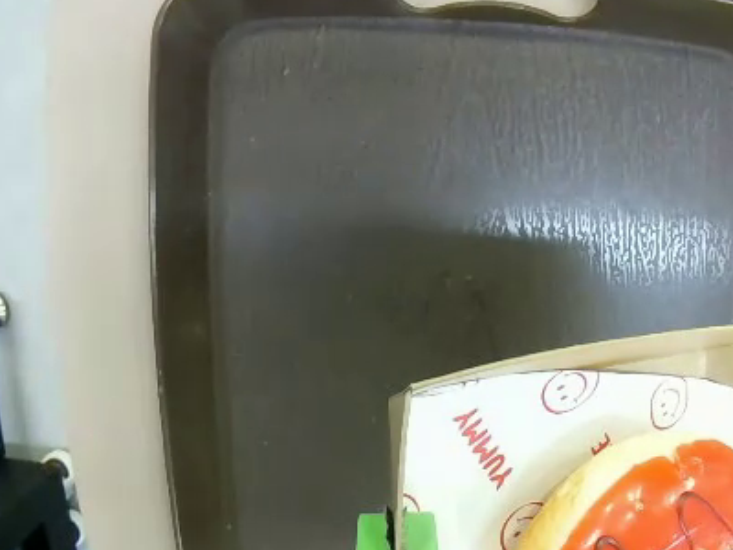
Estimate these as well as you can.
Operator: Checking: how far is the spot at pixel (433,55) from my camera right now? Round it. Say it as you would aloud.
Robot: Eleven inches.
Operator: Checking: how far is the spot at pixel (10,466) from my camera right now? Round it. Say it as you would aloud.
Robot: Forty-seven inches.
Operator: Checking: how far is the spot at pixel (169,283) from my camera right now? Round it. Say it as you would aloud.
Robot: Eleven inches.
Operator: Checking: how far is the spot at pixel (499,395) from my camera right now? Round it. Say it as you would aloud.
Robot: Six inches.
Operator: Checking: how far is the spot at pixel (120,499) from my camera right now? Round it. Say it as you would aloud.
Robot: Thirteen inches.
Operator: Checking: how far is the spot at pixel (561,123) from my camera right now? Round it. Say it as you would aloud.
Robot: Eleven inches.
Operator: What distance is there between the spot at pixel (120,499) and the spot at pixel (499,395)? Round it. Say it as you would aloud.
Robot: Ten inches.
Operator: How far back from the lens is the spot at pixel (30,162)? Round it. Say it as you would aloud.
Robot: Forty-seven inches.
